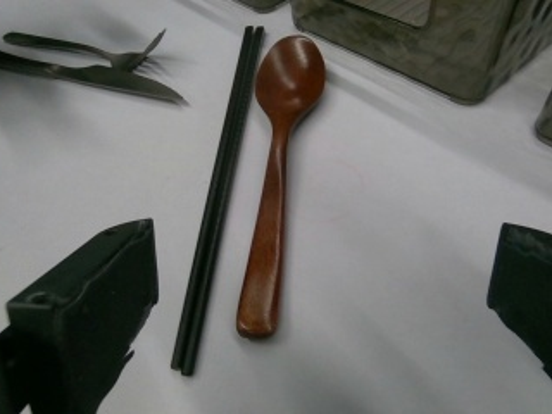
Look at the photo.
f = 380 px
Operator: Depth of point (33,242) from the viewer? [centimeters] No need to be exact.
Robot: around 19 cm
Operator: Give me the range from the camera to point (508,380). [centimeters] No need to be exact.
Robot: around 12 cm
Operator: Where along the depth axis is point (376,383), counting from the camera? [centimeters] No need to be exact.
Robot: around 12 cm
Operator: Let me know the depth of point (242,363). [centimeters] No need to be exact.
Robot: around 14 cm
Operator: Point (442,111) and point (33,242): distance? [centimeters] No need to be exact.
Robot: around 22 cm
Operator: What's the range from the camera to point (428,271)? [centimeters] No need to be exact.
Robot: around 14 cm
Operator: point (442,111) further than 8 cm from cam
Robot: yes
Operator: Compute the depth of point (521,33) in camera coordinates. [centimeters] No need to be exact.
Robot: around 18 cm
